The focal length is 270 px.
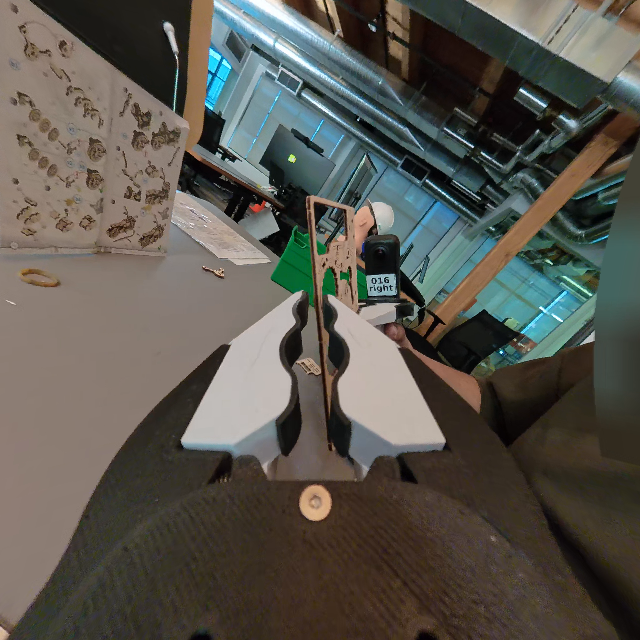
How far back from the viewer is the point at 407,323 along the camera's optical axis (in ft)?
10.03

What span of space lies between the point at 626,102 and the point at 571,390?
2806 mm

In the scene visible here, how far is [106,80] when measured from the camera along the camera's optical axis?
0.23m

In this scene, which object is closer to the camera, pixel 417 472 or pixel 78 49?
pixel 417 472

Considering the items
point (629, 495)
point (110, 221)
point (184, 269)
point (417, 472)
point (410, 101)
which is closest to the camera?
point (417, 472)

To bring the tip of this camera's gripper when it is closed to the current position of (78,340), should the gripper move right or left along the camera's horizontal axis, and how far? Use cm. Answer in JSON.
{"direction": "left", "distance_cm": 16.8}

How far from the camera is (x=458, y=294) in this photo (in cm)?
268.0

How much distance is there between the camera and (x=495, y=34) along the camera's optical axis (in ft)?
6.40

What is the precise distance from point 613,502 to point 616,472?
0.03 metres

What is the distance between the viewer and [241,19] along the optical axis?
4.84 m

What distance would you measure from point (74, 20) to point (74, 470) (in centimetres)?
33.4

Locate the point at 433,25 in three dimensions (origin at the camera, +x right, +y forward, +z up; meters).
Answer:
(1.303, 3.082, 3.384)

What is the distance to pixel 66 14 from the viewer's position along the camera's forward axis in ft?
0.69

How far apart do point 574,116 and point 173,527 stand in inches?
136.43

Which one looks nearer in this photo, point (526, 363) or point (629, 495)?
point (629, 495)

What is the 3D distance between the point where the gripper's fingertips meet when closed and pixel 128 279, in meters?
0.23

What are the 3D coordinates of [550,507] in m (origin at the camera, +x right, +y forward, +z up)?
(0.212, 0.246, -0.172)

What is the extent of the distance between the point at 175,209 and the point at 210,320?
36.5cm

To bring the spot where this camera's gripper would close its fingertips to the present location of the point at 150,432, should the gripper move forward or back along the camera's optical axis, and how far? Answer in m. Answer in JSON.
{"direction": "back", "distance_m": 0.086}

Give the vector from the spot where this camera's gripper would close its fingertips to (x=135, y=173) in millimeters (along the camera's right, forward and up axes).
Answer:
(-196, 133, 142)

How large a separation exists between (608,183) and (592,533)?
3.27 m

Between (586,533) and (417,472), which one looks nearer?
(417,472)

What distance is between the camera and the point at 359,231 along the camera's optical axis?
1789 mm

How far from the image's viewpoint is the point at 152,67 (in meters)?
0.28

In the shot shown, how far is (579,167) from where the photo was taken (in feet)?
7.48

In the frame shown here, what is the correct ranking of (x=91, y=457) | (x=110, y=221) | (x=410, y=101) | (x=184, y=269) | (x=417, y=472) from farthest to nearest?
(x=410, y=101)
(x=184, y=269)
(x=110, y=221)
(x=91, y=457)
(x=417, y=472)

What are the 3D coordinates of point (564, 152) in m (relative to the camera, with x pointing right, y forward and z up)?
(2.705, 2.975, 1.860)
